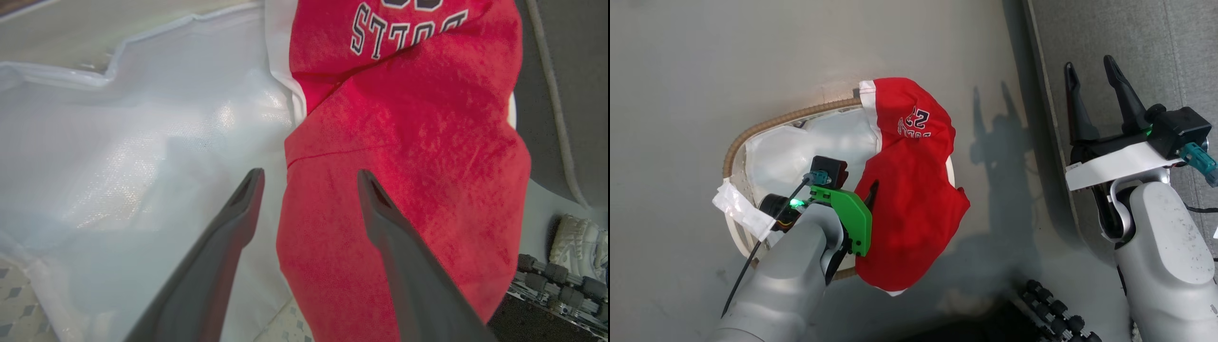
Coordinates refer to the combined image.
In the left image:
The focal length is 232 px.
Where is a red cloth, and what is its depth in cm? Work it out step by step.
Pixel: (404, 166)
Opposite edges: (287, 173), (530, 161)
Apparent size = √((530 − 287)² + (173 − 161)²) = 243 px
True size ≈ 14.5 cm
Distance = focal length × true size ÷ apparent size = 232 × 14.5 ÷ 243 = 13.8 cm
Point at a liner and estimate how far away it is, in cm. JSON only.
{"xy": [142, 142], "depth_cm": 15.9}
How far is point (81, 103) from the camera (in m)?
0.11
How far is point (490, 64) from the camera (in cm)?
12.0
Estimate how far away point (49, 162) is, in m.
0.12
